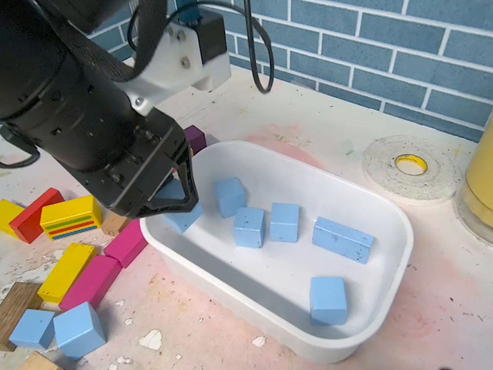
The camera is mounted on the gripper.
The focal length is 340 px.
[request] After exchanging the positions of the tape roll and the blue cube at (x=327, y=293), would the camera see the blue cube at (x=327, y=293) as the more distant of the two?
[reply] Yes.
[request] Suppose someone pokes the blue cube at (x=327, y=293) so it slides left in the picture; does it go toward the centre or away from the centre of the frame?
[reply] Toward the centre.
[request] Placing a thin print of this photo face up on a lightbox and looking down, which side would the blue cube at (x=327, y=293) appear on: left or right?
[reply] Right.
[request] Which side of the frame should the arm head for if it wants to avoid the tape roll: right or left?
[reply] Left.
